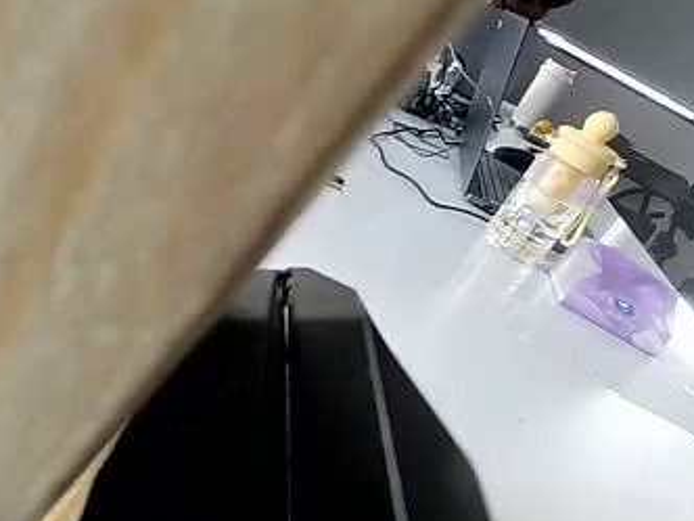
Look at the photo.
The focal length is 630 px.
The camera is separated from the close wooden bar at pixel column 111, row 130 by 0.05m.
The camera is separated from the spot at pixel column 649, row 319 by 0.71m.
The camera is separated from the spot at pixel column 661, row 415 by 0.58m.
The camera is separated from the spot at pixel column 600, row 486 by 0.44m.
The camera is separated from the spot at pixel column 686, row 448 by 0.55m.
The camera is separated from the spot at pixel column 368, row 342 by 0.08m.
